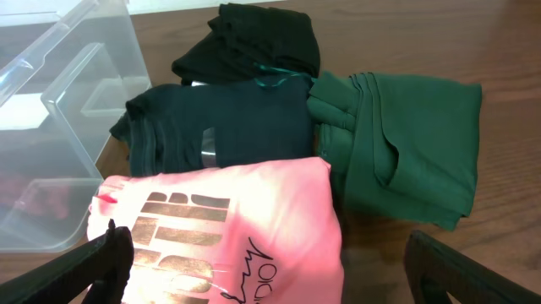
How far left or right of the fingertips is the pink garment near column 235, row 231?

Something like 2.0 cm left.

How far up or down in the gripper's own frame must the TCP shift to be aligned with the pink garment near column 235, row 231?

Move the gripper 4.1 cm down.

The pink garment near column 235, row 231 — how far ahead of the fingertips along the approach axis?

About 5.7 cm, forward only.

